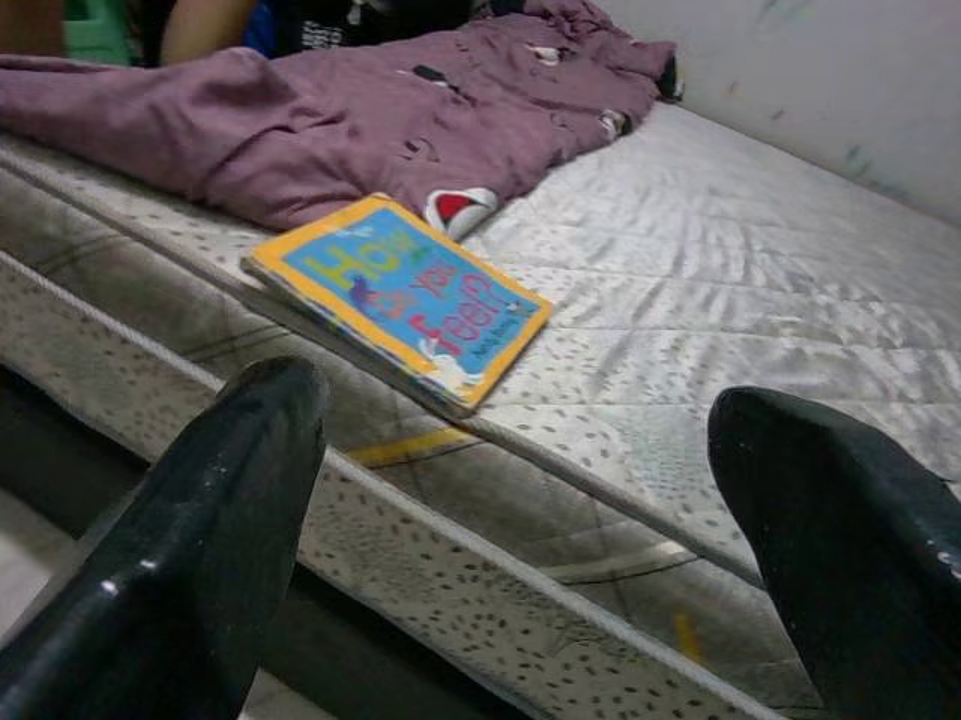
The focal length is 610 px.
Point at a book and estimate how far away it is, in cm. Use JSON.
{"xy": [397, 299], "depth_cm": 43.7}
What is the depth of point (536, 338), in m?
0.489
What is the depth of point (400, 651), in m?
0.476
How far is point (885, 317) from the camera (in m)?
0.754
